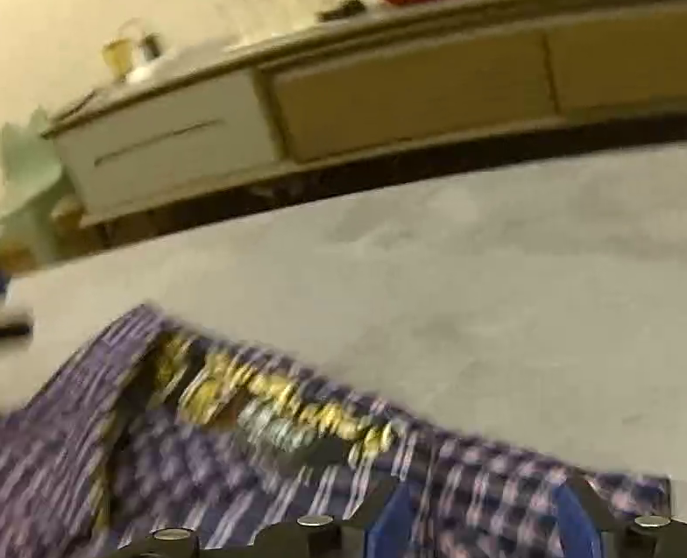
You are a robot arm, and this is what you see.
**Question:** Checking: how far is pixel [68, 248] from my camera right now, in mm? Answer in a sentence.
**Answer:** Relative to the camera, pixel [68, 248] sits at a depth of 1912 mm.

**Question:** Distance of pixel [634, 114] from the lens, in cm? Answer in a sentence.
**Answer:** Looking through the camera, pixel [634, 114] is about 118.5 cm away.

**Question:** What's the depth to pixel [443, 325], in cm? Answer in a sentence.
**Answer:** In camera coordinates, pixel [443, 325] has a depth of 30.6 cm.

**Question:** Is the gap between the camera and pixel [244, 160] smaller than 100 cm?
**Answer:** no

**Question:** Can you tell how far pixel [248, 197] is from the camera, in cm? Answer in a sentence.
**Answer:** Pixel [248, 197] is at a depth of 171.9 cm.

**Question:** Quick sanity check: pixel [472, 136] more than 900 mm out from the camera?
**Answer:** yes

